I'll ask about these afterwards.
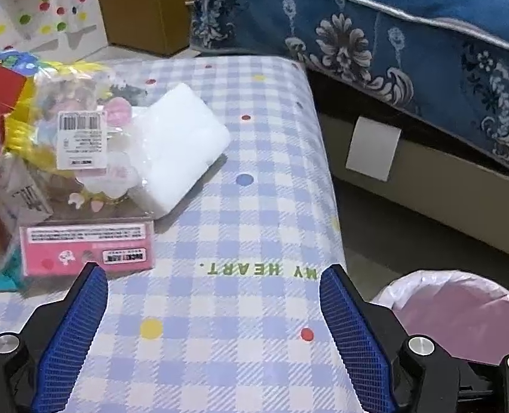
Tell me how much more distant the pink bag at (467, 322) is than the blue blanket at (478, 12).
Roughly 6.6 centimeters.
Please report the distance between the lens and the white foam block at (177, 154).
Roughly 27.5 centimeters.
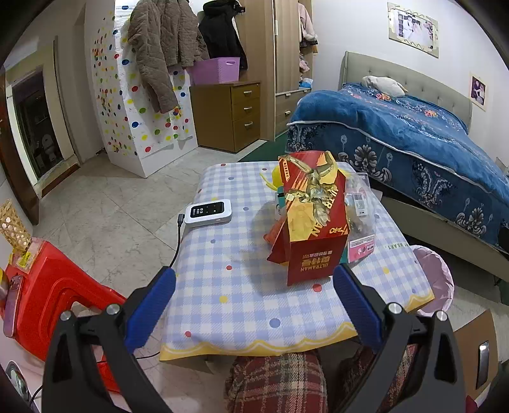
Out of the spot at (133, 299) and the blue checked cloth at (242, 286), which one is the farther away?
The blue checked cloth at (242, 286).
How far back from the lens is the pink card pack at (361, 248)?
Roughly 28.9 centimeters.
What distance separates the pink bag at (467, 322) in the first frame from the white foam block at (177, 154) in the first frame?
Roughly 43.4 centimeters.
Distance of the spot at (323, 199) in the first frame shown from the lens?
Roughly 32.5 centimeters.
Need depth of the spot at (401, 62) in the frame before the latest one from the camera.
Roughly 47.8 centimeters.
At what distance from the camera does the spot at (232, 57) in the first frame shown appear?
Roughly 48.9 centimeters.
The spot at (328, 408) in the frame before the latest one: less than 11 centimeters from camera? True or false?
False.
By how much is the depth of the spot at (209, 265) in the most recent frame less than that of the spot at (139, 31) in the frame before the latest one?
115.0 centimeters.
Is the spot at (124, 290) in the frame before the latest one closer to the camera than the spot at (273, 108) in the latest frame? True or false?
True.
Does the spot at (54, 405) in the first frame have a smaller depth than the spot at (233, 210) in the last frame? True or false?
True.
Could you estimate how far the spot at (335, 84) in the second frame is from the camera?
Roughly 202.9 centimeters.
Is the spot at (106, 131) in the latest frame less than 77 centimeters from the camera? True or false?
False.
